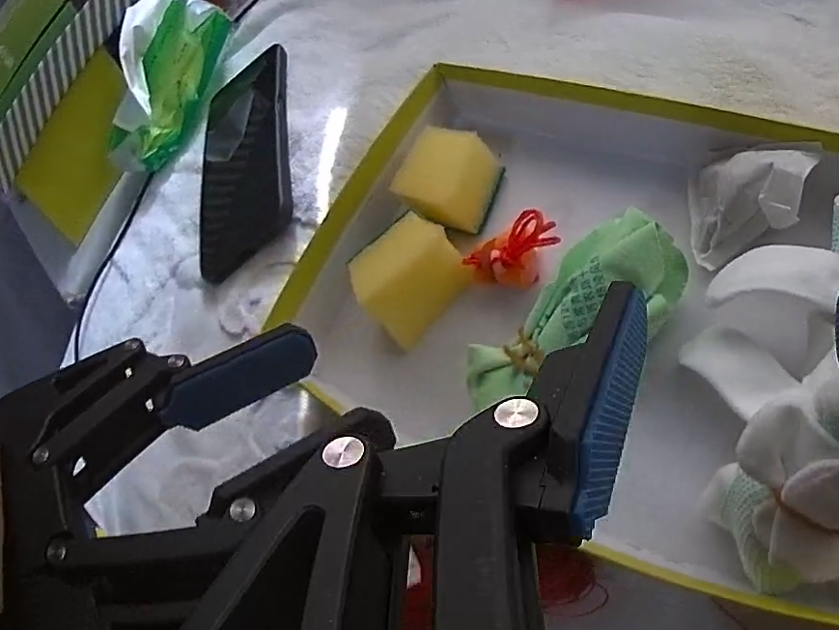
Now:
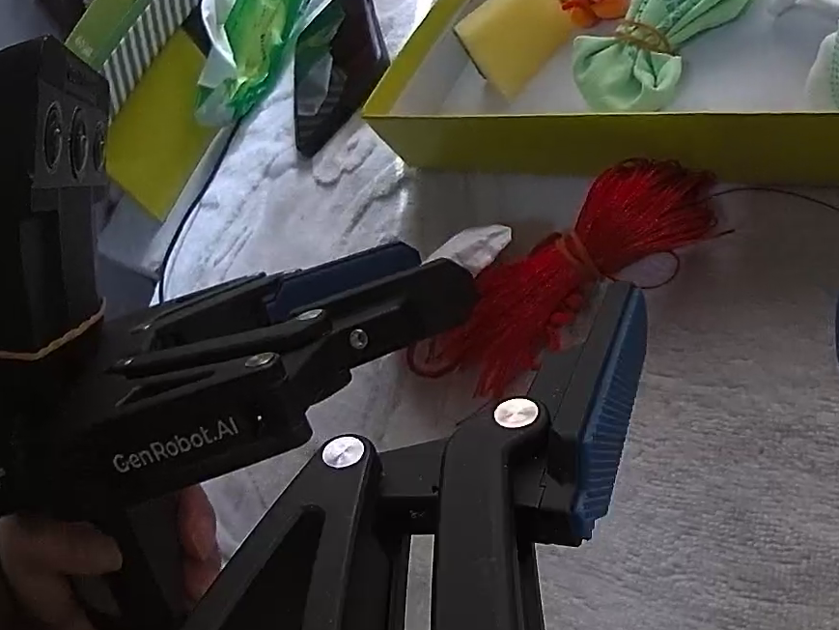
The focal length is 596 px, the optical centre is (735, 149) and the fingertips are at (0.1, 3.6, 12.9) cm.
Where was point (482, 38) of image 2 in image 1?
[375, 295]
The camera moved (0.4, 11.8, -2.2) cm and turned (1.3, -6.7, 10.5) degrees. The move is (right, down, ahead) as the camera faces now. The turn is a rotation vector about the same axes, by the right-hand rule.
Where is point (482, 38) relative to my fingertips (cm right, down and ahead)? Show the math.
Match in image 1: (375, 295)
Lens distortion: too large to triangulate
Depth ≈ 20.9 cm
Right of the camera ≈ -9.6 cm
Down from the camera ≈ -4.2 cm
Offset = (right, down, depth) - fingertips = (-9.6, -4.2, 20.9) - (0.1, 3.6, 12.9) = (-9.7, -7.8, 8.0) cm
Is that point where the fingertips would close? no
